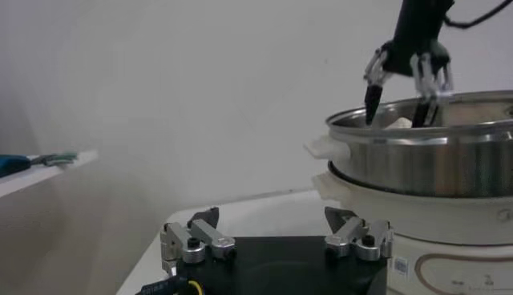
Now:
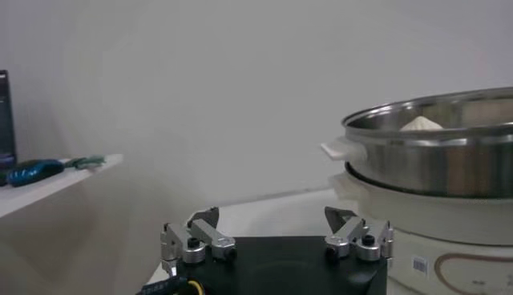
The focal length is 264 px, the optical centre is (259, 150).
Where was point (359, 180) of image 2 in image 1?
[342, 180]
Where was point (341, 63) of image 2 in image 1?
[325, 64]
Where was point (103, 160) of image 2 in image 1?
[75, 157]
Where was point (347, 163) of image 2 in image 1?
[330, 162]
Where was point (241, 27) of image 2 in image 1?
[225, 24]
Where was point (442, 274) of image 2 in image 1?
[422, 275]
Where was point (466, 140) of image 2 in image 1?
[446, 139]
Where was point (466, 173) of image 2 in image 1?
[447, 172]
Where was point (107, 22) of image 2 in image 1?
[83, 12]
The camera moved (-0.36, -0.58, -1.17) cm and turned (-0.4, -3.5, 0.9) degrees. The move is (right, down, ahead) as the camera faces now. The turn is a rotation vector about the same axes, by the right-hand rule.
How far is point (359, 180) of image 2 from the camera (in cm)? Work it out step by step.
In image 1: (342, 180)
Lens distortion: small
With the camera's turn undone = (342, 180) rotated by (0.4, 3.5, -0.9) degrees = (360, 177)
Parallax in y = 177 − 180 = -3 px, too small to triangulate
Depth by eye ≈ 35.2 cm
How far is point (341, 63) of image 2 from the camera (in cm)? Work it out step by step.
In image 1: (325, 64)
Lens distortion: small
With the camera's turn undone = (325, 64) rotated by (0.4, 3.5, -0.9) degrees = (341, 59)
Parallax in y = 59 − 63 = -4 px, too small to triangulate
Depth by eye ≈ 64.7 cm
